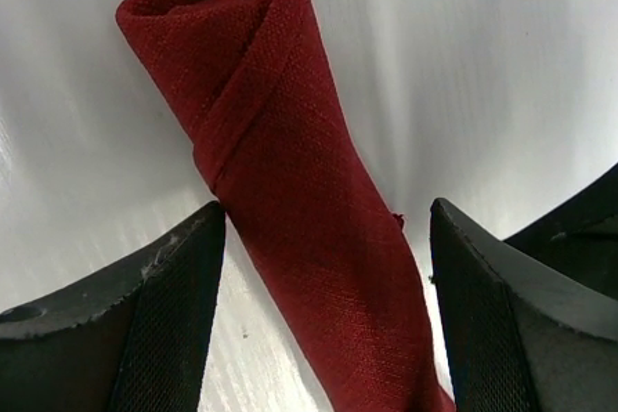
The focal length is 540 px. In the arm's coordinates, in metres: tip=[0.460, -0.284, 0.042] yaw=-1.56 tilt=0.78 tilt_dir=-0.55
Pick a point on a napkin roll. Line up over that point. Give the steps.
Napkin roll: pixel (295, 203)
Where the gripper would land: (322, 204)
Error right in the picture ~ -0.009 m
Error up in the picture ~ 0.002 m
Picture right, in the arm's axes = (cos(yaw), sin(yaw)) = (cos(-1.56), sin(-1.56)) = (0.011, -1.000)
Picture up, in the arm's axes = (-sin(yaw), cos(yaw)) = (1.000, 0.011)
Move = error right * picture right + error up * picture up = -0.009 * (0.011, -1.000) + 0.002 * (1.000, 0.011) = (0.002, 0.009) m
New position = tip + move = (0.460, -0.284) + (0.002, 0.009) = (0.462, -0.275) m
Length of the move = sqrt(0.002**2 + 0.009**2) = 0.009 m
Lined up before moving (within 0.02 m)? 0.009 < 0.02, so yes
